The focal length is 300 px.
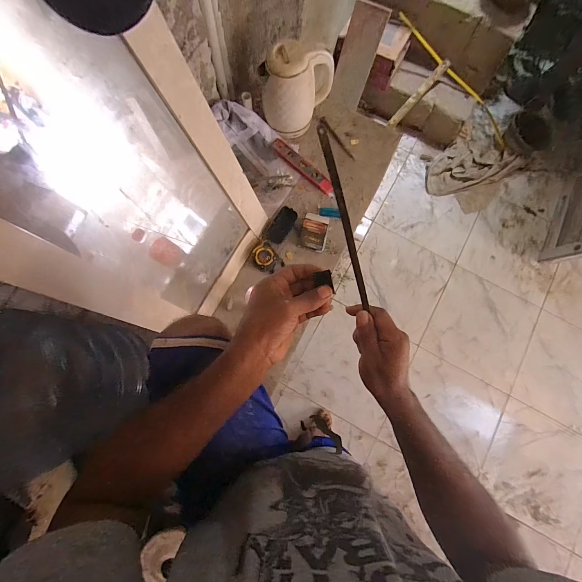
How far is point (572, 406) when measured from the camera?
144.8 cm

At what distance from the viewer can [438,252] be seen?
159.2 centimetres

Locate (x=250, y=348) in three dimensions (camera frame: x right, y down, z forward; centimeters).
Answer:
(-4.3, 6.0, 31.4)

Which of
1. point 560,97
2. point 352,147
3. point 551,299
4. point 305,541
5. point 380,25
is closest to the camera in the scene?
point 305,541

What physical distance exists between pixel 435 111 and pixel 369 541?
190.3cm

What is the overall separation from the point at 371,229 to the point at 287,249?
92.9 centimetres

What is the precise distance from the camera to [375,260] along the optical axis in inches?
61.46

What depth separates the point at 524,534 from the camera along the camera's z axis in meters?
1.36

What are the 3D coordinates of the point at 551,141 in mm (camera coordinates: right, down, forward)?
(1523, -876, 1739)

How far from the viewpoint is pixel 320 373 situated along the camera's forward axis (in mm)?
1486

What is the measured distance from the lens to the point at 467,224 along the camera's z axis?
5.285 ft

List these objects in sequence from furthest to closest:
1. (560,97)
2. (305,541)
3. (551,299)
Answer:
(560,97)
(551,299)
(305,541)

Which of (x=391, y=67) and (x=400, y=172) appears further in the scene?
(x=400, y=172)

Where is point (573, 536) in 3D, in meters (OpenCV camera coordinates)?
(1.288, 1.120, 1.355)

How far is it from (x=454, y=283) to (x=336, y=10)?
1.38 m

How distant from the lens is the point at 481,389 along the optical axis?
1.46 metres

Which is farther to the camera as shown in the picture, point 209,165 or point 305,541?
point 209,165

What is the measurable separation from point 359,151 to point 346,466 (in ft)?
2.75

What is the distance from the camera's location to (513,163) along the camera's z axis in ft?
5.24

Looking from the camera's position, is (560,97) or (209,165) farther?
(560,97)

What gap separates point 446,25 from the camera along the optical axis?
1398 millimetres

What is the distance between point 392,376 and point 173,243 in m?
0.64

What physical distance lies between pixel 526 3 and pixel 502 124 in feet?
1.72
